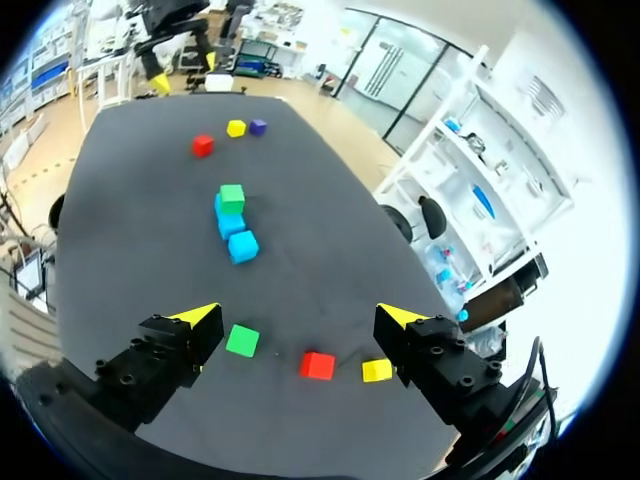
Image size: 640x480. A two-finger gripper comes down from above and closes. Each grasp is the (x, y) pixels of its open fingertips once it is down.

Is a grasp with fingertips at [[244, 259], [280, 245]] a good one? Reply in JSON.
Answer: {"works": false, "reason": "finger_hits_object"}

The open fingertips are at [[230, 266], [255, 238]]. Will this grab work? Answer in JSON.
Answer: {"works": true}

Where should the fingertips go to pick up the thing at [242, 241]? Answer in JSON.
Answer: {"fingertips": [[215, 258], [266, 243]]}

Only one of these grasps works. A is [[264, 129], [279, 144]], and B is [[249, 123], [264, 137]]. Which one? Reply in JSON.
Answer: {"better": "B", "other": "slips"}

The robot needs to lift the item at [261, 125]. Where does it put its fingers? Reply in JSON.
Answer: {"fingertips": [[244, 127], [268, 132]]}

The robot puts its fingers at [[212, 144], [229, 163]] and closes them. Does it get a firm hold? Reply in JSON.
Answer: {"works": false, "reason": "slips"}

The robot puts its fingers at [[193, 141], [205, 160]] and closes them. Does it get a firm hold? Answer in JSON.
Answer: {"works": true}

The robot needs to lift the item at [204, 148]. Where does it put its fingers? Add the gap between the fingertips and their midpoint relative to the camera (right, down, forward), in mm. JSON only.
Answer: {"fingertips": [[194, 159], [216, 143]], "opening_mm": 75, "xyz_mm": [-203, -168, 373]}

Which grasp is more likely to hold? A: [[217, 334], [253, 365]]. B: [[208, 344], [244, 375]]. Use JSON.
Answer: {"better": "A", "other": "slips"}

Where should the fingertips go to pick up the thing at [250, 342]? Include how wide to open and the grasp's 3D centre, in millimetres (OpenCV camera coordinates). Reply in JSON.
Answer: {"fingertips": [[219, 334], [261, 349]], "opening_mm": 52, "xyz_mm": [-76, 128, 215]}

